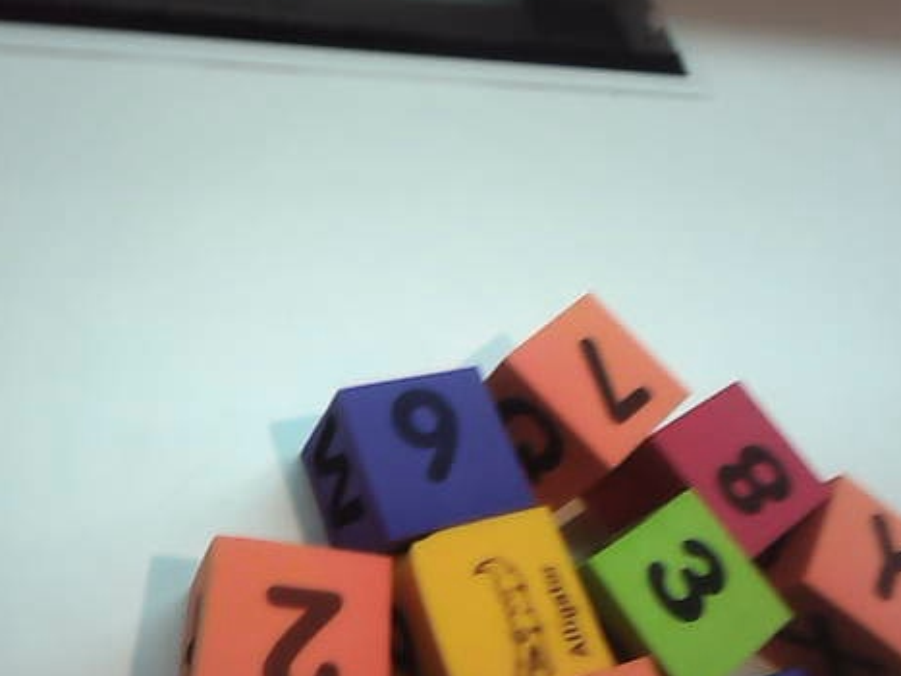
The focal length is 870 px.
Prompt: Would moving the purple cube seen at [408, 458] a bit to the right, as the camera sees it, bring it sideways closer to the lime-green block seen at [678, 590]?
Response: Yes.

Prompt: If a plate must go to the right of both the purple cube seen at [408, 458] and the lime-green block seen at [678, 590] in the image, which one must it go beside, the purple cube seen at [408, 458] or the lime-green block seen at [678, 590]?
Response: The lime-green block.

